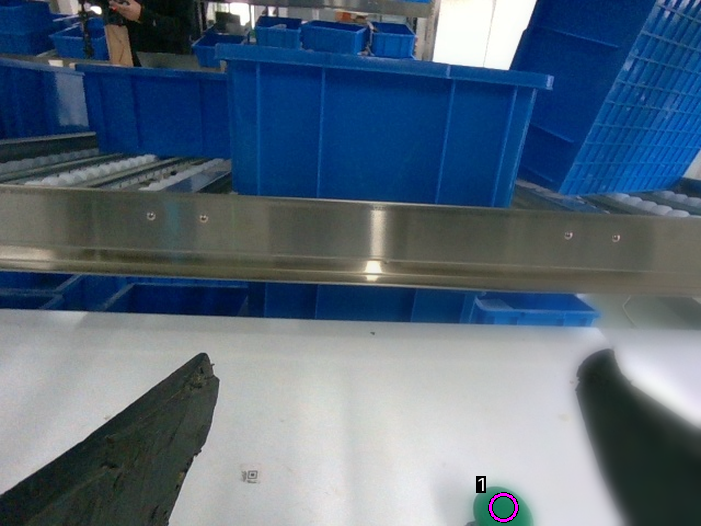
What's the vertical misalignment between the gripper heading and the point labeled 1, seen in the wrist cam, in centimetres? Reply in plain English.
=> The TCP, moving up or down in the tool frame to center on the point labeled 1, needs to go 22.2 centimetres down.
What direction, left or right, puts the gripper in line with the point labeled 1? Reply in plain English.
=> To grasp the point labeled 1, the jaws have to slide right.
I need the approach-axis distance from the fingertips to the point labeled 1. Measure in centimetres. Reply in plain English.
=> The fingertips would draw level with the point labeled 1 after a forward move of 10.0 centimetres.
